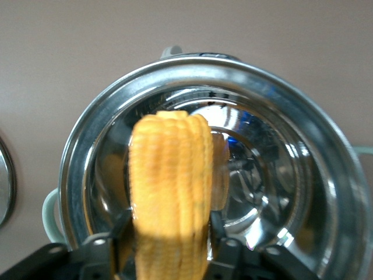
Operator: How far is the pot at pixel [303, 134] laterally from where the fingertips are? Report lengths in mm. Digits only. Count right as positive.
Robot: +94
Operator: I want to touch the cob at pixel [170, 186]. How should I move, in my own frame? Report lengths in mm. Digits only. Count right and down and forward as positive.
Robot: (-1, -34, -20)
